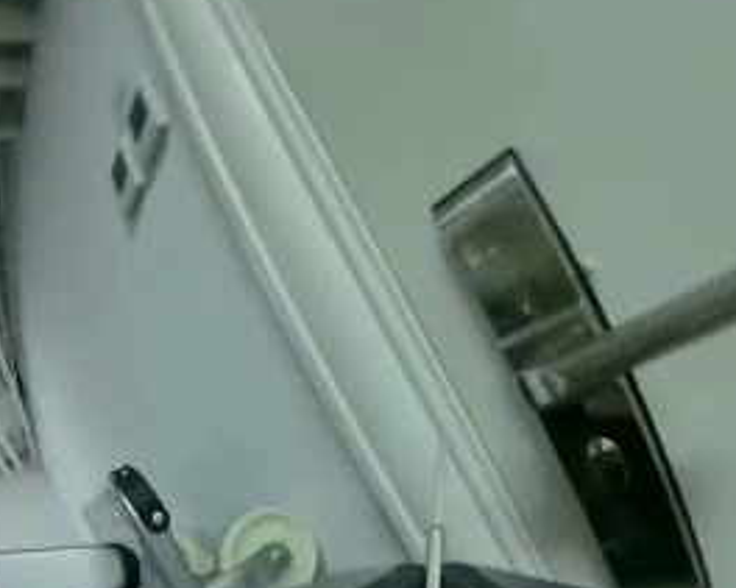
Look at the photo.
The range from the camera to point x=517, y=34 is 0.229m.
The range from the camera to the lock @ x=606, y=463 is 0.227m.
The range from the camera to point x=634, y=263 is 0.210m.
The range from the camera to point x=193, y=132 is 0.413m.
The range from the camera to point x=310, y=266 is 0.358m.
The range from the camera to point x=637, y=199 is 0.204m.
